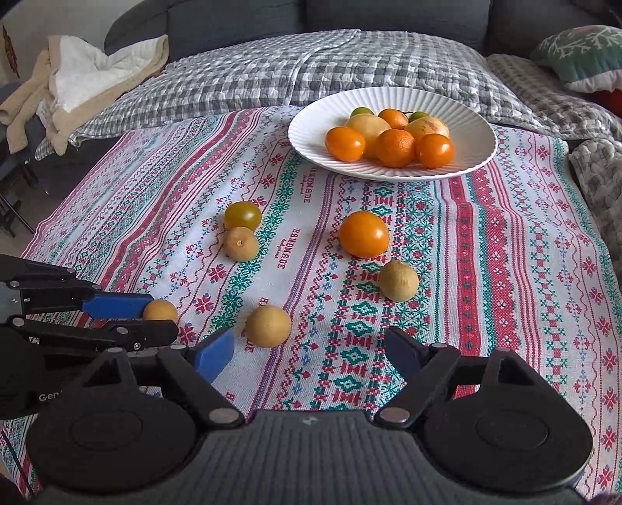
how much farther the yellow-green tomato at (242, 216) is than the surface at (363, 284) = 3.5 cm
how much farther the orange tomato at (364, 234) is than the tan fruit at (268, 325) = 3.1 cm
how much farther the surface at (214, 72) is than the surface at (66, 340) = 34.2 cm
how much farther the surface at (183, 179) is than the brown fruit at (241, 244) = 9.0 cm
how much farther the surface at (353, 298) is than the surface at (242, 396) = 2.8 cm
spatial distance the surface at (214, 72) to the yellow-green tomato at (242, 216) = 40.3 cm
